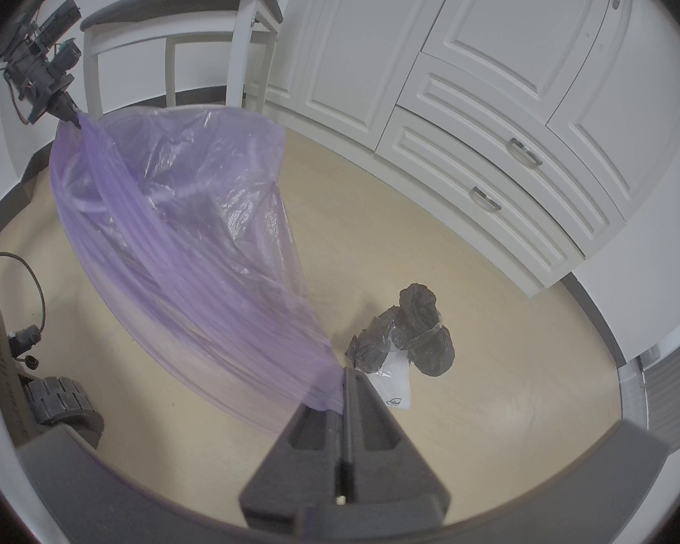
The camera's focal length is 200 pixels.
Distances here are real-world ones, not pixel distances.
> Tell me the distance between the spot at <449, 247> and the spot at <475, 125>.
37.2 cm
> Camera distance of the spot at <336, 214>?
51.6 cm
> Which is farther from the spot the photo was taken from, the spot at <475, 125> or the spot at <449, 247>?
the spot at <449, 247>
> Distance of the spot at <456, 150> from the lens?
49.6 cm
> Say how far the spot at <456, 150> is from the spot at <347, 86>.
42.5 cm
> Which of these is closer to the viewer: the spot at <442, 217> or the spot at <404, 108>?
the spot at <404, 108>
> Estimate depth: the spot at <347, 86>.
54.1 cm
> need distance the spot at <442, 217> to the spot at <404, 108>
38.5 cm
